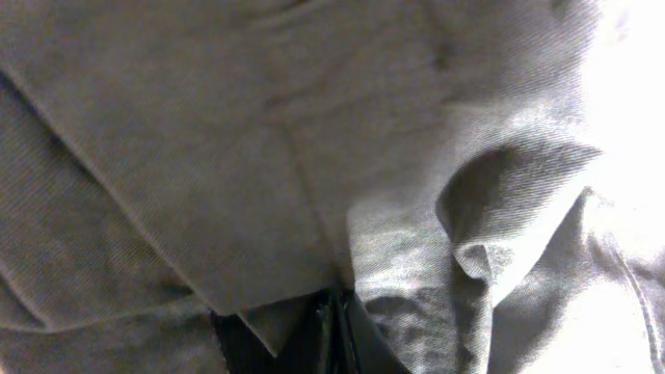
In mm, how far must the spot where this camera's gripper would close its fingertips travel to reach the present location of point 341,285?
9

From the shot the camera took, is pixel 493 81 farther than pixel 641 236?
No

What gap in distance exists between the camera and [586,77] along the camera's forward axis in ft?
0.33

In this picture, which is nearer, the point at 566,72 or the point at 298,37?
the point at 298,37

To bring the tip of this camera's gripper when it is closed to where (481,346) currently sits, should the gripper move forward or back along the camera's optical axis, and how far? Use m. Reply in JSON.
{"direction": "forward", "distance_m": 0.027}

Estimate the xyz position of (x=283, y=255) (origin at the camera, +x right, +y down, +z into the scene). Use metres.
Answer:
(-0.014, 0.018, 0.092)

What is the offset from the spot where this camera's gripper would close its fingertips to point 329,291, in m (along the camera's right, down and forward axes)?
(-0.001, -0.002, 0.007)

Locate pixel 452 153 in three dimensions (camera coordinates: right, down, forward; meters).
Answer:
(0.035, -0.010, 0.099)

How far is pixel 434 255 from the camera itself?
0.11 meters

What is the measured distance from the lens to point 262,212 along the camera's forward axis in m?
0.09

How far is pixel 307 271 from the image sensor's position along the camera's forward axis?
0.10 m

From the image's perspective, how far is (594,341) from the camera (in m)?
0.14

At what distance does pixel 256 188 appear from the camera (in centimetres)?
8.3

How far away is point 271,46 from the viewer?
75mm

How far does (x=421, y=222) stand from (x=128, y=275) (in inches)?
3.16

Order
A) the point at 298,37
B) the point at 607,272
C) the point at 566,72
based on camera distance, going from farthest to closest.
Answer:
the point at 607,272
the point at 566,72
the point at 298,37

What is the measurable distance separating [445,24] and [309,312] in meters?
0.08

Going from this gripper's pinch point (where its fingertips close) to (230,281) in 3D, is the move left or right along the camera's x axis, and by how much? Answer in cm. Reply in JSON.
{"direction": "left", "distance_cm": 2.7}

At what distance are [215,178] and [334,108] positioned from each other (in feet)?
0.11

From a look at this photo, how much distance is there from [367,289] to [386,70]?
0.211ft

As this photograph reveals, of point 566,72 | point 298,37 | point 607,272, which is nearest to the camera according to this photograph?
point 298,37

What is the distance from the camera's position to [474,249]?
0.11 m

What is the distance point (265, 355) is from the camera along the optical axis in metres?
0.10

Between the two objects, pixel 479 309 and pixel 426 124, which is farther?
pixel 479 309

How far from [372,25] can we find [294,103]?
1.03 inches

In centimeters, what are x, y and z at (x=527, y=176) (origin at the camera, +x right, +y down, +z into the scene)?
(6.0, -0.4, 10.4)
